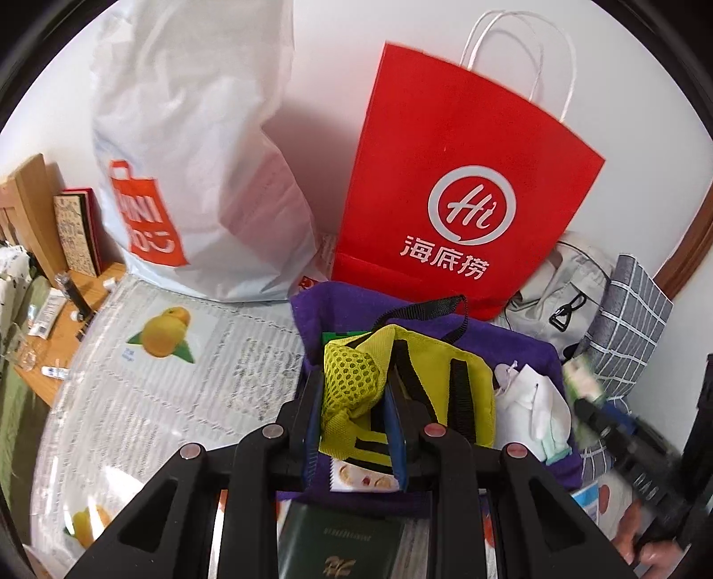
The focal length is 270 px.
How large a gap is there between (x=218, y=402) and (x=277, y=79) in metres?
0.263

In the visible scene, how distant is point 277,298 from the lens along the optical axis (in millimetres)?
291

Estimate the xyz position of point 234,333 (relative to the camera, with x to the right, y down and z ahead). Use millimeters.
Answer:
(-122, 25, 264)

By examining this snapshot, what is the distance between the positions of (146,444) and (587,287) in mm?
529

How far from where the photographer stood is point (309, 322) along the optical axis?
0.249m

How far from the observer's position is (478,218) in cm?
22.7

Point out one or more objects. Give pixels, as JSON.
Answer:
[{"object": "yellow mesh pouch", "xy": [432, 365]}]

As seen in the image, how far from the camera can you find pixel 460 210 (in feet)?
0.738

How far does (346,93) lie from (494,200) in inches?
7.92

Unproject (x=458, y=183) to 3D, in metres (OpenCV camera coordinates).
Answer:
(0.091, -0.108, 0.205)

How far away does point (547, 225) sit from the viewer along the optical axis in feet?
0.701

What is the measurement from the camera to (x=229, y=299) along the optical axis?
10.18 inches

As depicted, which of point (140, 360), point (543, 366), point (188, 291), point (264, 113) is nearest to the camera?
point (264, 113)

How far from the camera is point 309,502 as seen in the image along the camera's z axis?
14.3cm

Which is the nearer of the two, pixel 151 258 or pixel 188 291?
pixel 151 258

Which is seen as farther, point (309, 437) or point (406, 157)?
point (406, 157)

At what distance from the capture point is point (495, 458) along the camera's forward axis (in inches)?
2.62

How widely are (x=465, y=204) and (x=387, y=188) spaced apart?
0.236 feet
